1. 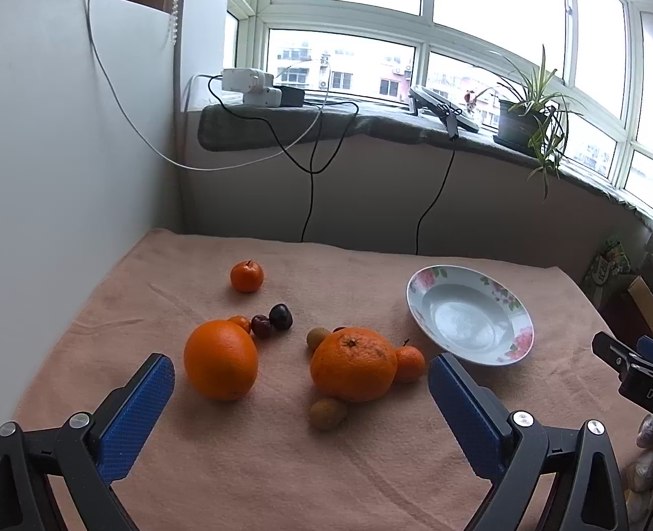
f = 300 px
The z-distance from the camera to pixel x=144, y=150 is 39.0 cm.
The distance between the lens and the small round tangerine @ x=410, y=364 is 26.2 cm.
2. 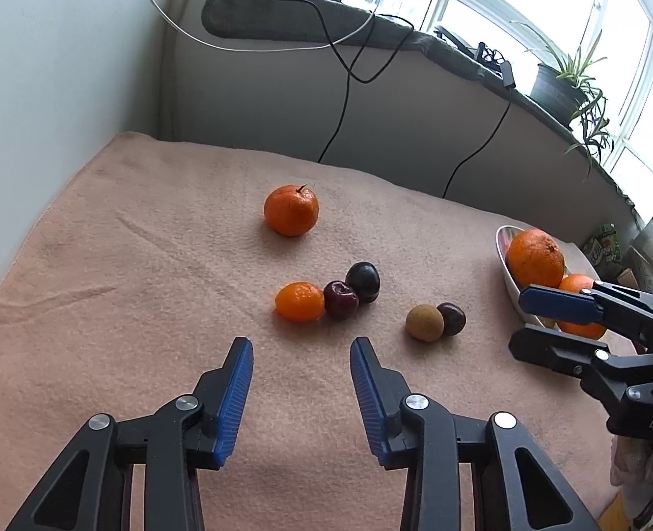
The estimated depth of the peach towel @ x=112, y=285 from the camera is 14.8 cm.
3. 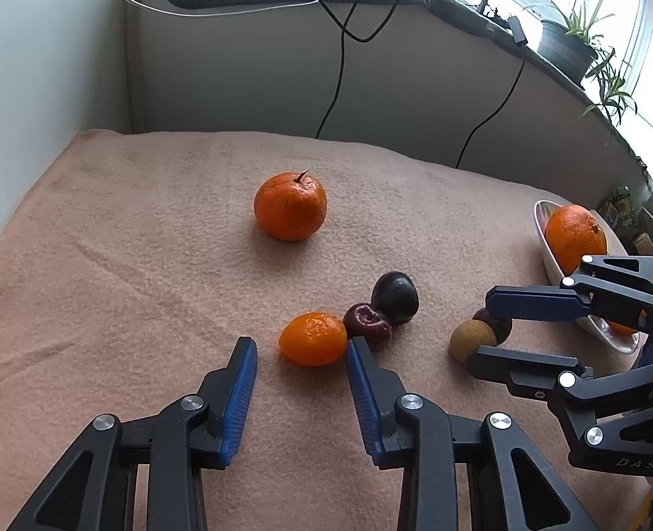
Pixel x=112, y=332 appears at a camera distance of 10.9 cm.
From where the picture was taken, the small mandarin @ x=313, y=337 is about 11.8 cm away.
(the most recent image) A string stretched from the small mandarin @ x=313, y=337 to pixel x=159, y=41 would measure 37.9 cm.
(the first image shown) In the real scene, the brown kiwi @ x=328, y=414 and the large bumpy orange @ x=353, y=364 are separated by 4.5 cm, point to point.
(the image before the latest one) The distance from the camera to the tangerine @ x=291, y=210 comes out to 21.0 cm.
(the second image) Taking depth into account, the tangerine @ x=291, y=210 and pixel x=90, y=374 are 16.6 cm apart.
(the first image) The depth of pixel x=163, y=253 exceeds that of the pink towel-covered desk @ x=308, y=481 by 21.7 cm.
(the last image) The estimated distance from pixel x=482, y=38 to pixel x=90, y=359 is 52.7 cm.
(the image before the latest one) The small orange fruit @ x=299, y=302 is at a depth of 16.9 cm.
